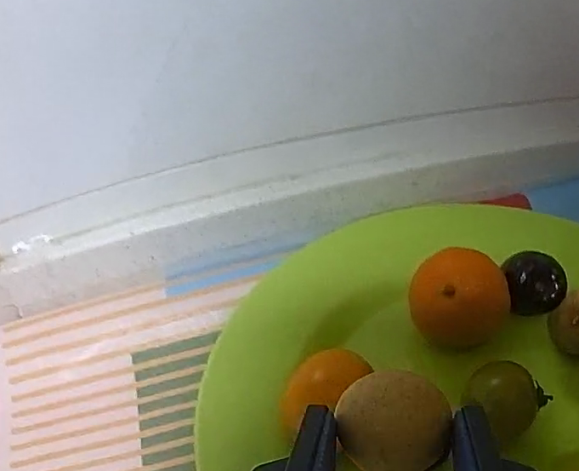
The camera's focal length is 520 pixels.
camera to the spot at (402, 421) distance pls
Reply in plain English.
Measured from the camera, the spot at (402, 421) is 10.6cm away.
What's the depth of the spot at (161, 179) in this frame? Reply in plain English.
The distance from the camera to the spot at (161, 179) is 23.9cm.
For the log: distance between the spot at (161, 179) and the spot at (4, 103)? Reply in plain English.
Taking depth into account, the spot at (161, 179) and the spot at (4, 103) are 8.4cm apart.
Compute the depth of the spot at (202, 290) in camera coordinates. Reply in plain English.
The distance from the camera to the spot at (202, 290) is 24.1cm.
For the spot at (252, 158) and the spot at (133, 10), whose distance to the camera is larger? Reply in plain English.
Out of the spot at (252, 158) and the spot at (133, 10), the one further from the camera is the spot at (252, 158).
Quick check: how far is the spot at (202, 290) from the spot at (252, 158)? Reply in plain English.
The straight-line distance between the spot at (202, 290) and the spot at (252, 158) is 6.5cm.
